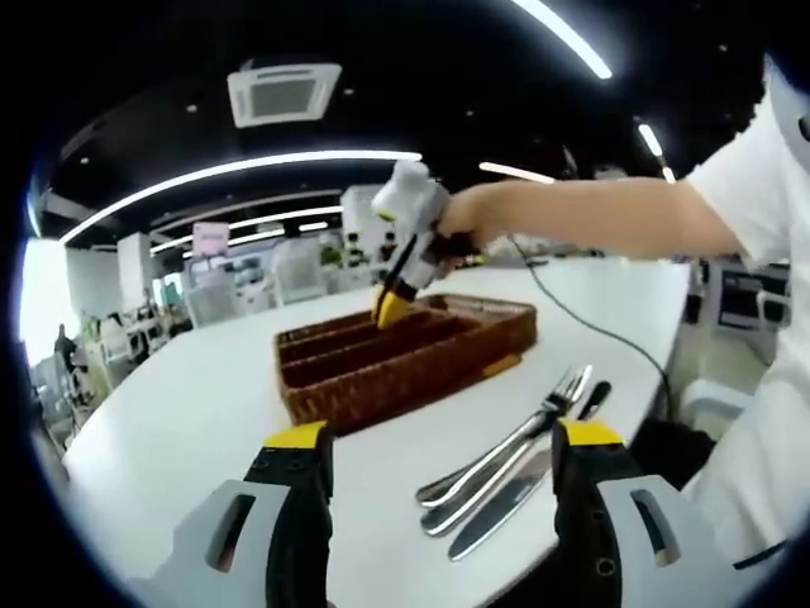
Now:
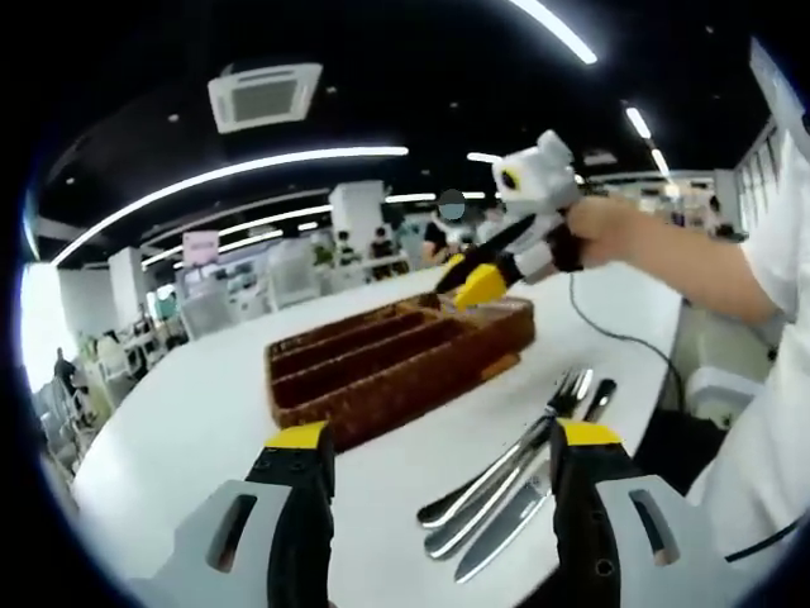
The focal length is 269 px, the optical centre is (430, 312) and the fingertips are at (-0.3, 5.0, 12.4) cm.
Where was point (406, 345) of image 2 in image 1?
[413, 339]
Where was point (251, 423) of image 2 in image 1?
[256, 409]
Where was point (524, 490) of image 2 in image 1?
[520, 476]
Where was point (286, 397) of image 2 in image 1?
[295, 379]
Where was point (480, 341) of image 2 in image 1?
[483, 339]
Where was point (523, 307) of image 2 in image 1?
[526, 311]
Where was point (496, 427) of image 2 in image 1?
[494, 418]
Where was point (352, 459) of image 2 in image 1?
[354, 442]
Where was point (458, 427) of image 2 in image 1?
[459, 416]
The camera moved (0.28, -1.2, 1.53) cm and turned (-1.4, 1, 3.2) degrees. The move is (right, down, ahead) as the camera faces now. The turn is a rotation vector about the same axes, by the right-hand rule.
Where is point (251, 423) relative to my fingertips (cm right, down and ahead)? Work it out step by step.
Match in image 1: (256, 409)
Lens distortion: too large to triangulate
Estimated depth ≈ 24.8 cm
Right of the camera ≈ -21.6 cm
Down from the camera ≈ 13.3 cm
From the fingertips = (right, down, depth) − fingertips = (-21.6, 13.3, 24.8) − (-0.3, 5.0, 12.4) = (-21.3, 8.3, 12.4) cm
Between the fingers? no
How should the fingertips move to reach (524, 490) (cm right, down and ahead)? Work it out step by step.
Match in image 1: (520, 476)
Lens distortion: too large to triangulate
Estimated depth ≈ 13.8 cm
Right of the camera ≈ 6.1 cm
Down from the camera ≈ 11.5 cm
From the fingertips = (right, down, depth) − fingertips = (6.1, 11.5, 13.8) − (-0.3, 5.0, 12.4) = (6.4, 6.5, 1.4) cm
Between the fingers? no
